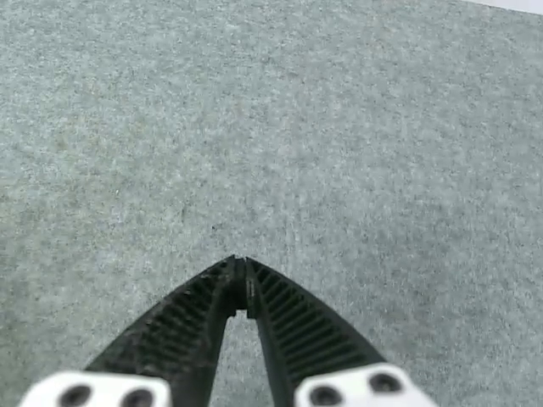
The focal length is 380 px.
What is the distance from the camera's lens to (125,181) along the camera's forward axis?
1.095 ft

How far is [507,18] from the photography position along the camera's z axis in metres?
0.46

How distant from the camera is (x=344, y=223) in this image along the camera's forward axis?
0.35 m

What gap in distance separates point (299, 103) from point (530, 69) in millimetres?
282

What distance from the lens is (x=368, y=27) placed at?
1.405 feet

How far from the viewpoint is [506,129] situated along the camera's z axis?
41.0cm

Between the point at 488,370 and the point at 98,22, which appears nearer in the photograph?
the point at 488,370

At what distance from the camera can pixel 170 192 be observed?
1.100 ft

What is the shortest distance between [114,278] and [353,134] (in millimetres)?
253

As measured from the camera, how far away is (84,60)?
1.208 ft

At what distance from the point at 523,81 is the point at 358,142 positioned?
8.65 inches

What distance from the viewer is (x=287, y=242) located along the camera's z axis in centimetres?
33.4

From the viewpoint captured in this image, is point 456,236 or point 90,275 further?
point 456,236

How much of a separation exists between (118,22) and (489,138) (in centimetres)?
39.8

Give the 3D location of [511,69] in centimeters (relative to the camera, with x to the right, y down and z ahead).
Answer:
(27.7, -14.6, 43.7)

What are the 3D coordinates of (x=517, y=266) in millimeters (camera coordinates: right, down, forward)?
(233, 63, 358)

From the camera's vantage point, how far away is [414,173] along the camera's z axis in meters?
0.38

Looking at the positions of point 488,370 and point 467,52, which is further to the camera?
point 467,52

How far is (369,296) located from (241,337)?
11.3cm

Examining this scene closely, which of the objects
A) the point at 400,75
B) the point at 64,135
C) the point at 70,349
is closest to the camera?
the point at 70,349

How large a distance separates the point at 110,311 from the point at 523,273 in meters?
0.36

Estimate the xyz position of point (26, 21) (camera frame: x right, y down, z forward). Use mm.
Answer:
(-233, -173, 375)

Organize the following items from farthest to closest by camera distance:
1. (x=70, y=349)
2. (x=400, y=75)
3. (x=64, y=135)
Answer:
(x=400, y=75) → (x=64, y=135) → (x=70, y=349)
